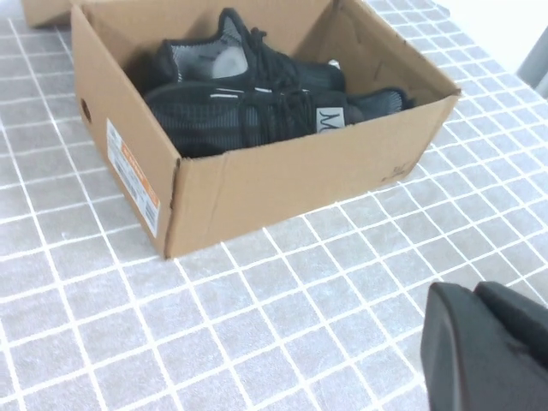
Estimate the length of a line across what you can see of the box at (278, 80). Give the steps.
Physical span: about 32.6 cm
Edges: (95, 141), (402, 39)
Span in the image = sqrt((402 - 95)^2 + (141 - 39)^2) = 324 px
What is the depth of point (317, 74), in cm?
58.1
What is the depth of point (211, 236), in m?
0.45
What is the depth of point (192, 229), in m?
0.42
